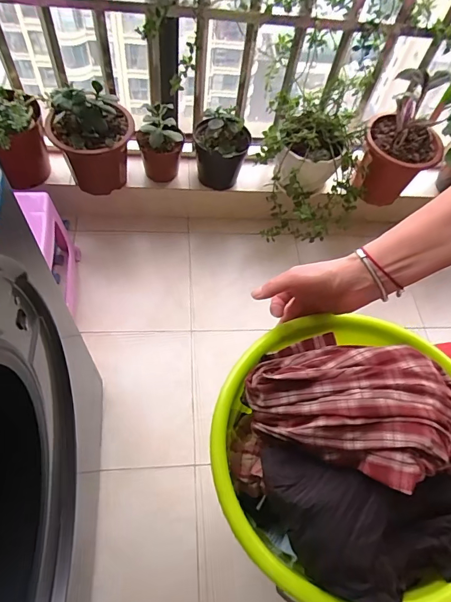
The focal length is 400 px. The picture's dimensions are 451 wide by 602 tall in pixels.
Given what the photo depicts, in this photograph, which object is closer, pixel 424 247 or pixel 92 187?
pixel 424 247

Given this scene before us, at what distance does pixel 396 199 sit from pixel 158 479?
3.034ft

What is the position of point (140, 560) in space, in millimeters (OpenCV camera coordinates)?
(-154, 469, 727)

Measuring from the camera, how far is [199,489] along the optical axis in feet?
2.59

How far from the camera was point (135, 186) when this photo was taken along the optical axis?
3.350 feet

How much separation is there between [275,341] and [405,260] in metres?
0.18

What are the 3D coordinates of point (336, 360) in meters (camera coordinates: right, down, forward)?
(0.118, 0.064, 0.426)

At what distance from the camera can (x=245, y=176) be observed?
116.0cm

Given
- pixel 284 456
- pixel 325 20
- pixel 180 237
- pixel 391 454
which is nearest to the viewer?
pixel 391 454

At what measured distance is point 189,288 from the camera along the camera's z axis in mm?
1005

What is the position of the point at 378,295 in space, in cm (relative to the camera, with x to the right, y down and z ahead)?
(16.3, -0.6, 42.8)

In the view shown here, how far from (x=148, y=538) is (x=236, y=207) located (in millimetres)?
809

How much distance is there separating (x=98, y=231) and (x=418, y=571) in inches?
37.46

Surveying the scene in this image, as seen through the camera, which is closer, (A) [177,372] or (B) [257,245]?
(A) [177,372]

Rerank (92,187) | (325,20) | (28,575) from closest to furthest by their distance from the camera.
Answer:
1. (28,575)
2. (325,20)
3. (92,187)

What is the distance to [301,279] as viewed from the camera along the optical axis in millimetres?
443

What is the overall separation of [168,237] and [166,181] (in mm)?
144

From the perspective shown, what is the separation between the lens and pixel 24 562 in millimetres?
468

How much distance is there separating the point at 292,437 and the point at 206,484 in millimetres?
457

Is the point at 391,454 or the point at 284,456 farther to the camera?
the point at 284,456

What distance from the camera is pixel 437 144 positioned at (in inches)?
38.14

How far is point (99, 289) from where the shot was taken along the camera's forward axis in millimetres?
968

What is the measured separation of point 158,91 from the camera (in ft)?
3.38
